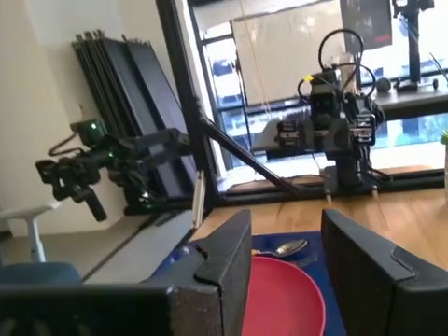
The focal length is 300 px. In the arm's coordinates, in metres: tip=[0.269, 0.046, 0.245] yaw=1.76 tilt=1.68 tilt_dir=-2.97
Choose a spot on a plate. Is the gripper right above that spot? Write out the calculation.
Plate: at (286, 312)
Spot straight below the gripper: below the picture
Offset right in the picture ≈ -0.016 m
Offset up in the picture ≈ 0.245 m
Picture right, in the arm's axes = (cos(yaw), sin(yaw)) = (cos(1.76), sin(1.76)) = (-0.188, 0.982)
Picture up, in the arm's axes = (-sin(yaw), cos(yaw)) = (-0.982, -0.188)
Move = offset right * picture right + offset up * picture up = -0.016 * (-0.188, 0.982) + 0.245 * (-0.982, -0.188) = (-0.238, -0.062) m
Target = tip + move = (0.269, 0.046) + (-0.238, -0.062) = (0.031, -0.016) m
Length of the move = sqrt((-0.238)^2 + (-0.062)^2) = 0.246 m
Lined up (within 0.02 m)? 0.246 >= 0.02, so no
